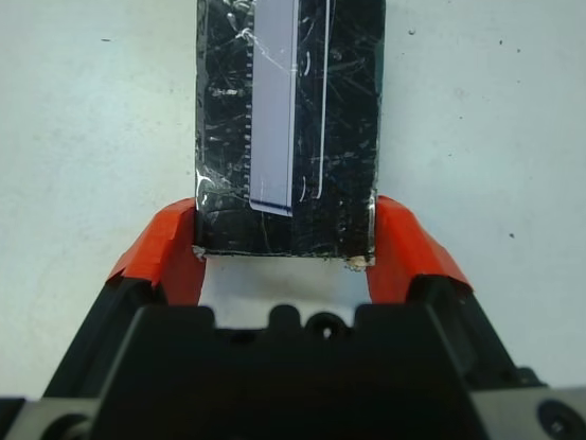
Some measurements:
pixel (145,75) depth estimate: 15 centimetres.
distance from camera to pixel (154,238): 9 centimetres.
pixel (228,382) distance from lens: 5 centimetres.
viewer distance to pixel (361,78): 11 centimetres.
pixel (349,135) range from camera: 11 centimetres.
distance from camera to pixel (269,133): 11 centimetres.
